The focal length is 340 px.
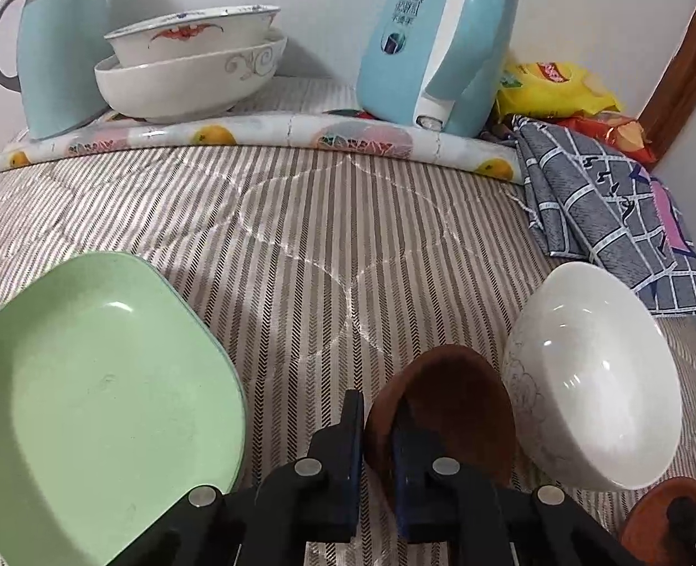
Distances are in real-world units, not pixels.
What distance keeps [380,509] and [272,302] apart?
4.69 inches

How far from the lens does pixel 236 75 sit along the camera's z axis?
235 mm

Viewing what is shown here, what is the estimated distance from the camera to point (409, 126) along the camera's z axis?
0.297 metres

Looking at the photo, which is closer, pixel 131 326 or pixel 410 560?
pixel 410 560

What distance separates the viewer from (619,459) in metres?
0.121

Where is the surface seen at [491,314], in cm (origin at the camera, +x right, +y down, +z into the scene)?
(9.1, 1.9, 20.2)

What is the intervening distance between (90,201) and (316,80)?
30.4 cm

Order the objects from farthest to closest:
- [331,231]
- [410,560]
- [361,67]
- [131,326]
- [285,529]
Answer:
[361,67] → [331,231] → [131,326] → [410,560] → [285,529]

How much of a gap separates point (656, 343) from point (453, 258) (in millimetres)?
151

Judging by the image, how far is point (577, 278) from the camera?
0.156m

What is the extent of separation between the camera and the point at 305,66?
1.252 ft

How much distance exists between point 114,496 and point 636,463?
0.817 ft

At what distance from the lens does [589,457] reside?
0.091 m

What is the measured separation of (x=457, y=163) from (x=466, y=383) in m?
0.222

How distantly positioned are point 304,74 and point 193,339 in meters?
0.395

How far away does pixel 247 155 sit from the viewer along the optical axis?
26.0 centimetres

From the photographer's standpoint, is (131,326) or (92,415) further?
(131,326)

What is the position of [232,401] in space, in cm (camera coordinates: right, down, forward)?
(-4.3, 4.3, 11.5)

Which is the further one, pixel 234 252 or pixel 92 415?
pixel 234 252

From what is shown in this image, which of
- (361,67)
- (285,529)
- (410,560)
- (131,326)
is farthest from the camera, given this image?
(361,67)

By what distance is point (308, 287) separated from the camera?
0.631 ft

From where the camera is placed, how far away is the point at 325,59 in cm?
37.6

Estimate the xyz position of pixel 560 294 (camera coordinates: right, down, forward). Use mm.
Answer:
(111, 4, 154)
